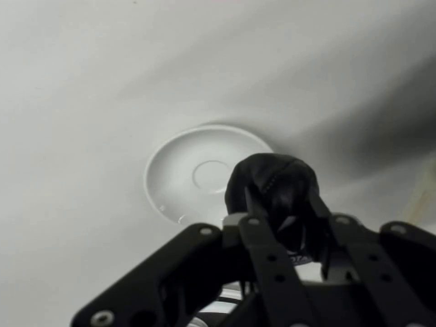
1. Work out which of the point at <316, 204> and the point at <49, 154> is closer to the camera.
The point at <316, 204>
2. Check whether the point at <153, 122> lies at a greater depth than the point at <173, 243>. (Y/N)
Y
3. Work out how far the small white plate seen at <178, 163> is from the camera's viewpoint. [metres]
Around 0.288 m
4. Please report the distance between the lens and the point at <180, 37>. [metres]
Around 0.228 m
